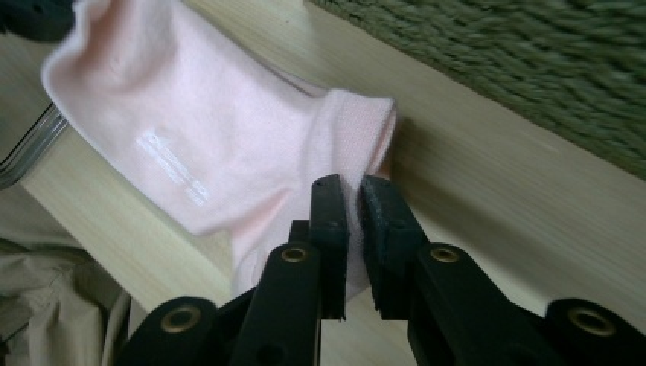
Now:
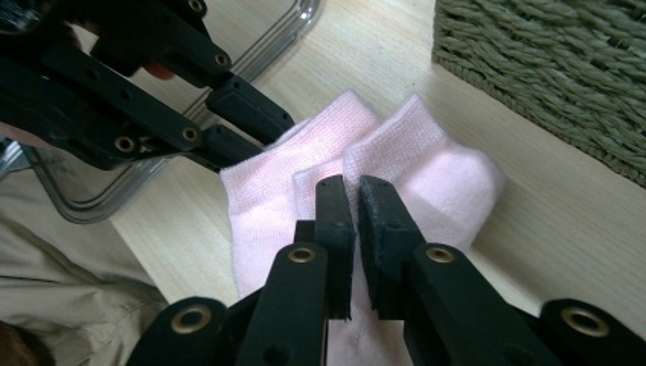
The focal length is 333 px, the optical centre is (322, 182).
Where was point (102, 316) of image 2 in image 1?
[37, 281]
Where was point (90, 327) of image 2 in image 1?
[28, 293]
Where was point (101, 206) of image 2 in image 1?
[7, 171]
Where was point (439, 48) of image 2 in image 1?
out of view
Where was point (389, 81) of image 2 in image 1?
[265, 21]
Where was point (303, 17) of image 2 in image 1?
out of view
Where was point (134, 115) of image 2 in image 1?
moved
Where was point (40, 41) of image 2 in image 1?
out of view
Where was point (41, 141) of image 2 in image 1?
moved
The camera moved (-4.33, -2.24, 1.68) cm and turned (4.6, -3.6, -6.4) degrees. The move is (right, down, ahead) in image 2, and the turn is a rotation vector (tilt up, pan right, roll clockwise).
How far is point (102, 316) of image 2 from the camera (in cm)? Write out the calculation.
Same point in image 1: (37, 281)
Lens distortion: small
With the camera's turn undone = (37, 281) rotated by (-4.6, 3.6, 6.4) degrees = (55, 274)
Disparity in x = 55 − 102 = -47 px
Pixels from centre = 55 − 322 = -267 px
Depth = (focal length × move right − pixels from centre × move ahead) / disparity = (333 × (-4.33) − (-267) × 1.68) / (-47) = (-1441.89 − (-448.56)) / (-47) = -993.33 / (-47) = 21.1 cm
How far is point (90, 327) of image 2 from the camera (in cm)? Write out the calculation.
Same point in image 1: (28, 293)
Lens distortion: small
With the camera's turn undone = (28, 293) rotated by (-4.6, 3.6, 6.4) degrees = (45, 285)
Disparity in x = 45 − 90 = -45 px
Pixels from centre = 45 − 322 = -277 px
Depth = (focal length × move right − pixels from centre × move ahead) / disparity = (333 × (-4.33) − (-277) × 1.68) / (-45) = (-1441.89 − (-465.36)) / (-45) = -976.53 / (-45) = 21.7 cm
